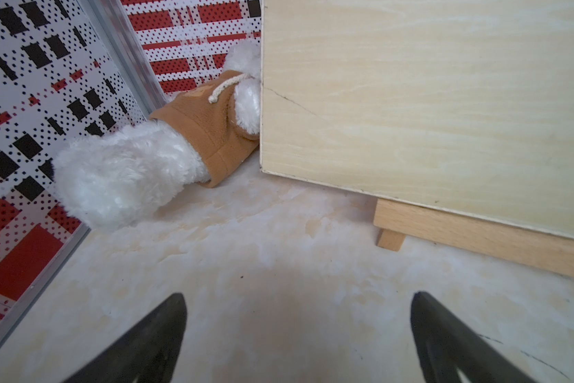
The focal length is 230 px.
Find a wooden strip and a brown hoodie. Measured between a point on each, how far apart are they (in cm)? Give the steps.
Wooden strip: pixel (494, 244), depth ≈ 15.1 cm
Brown hoodie: pixel (203, 121), depth ≈ 23.0 cm
Gap across the image ≈ 24.0 cm
Depth gap = 23.0 − 15.1 = 7.9 cm
Distance = √(gap across the image² + depth gap²) = √(24.0² + 7.9²) = 25.3 cm
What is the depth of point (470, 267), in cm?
19.2
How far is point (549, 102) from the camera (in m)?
0.13
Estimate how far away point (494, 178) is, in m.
0.15
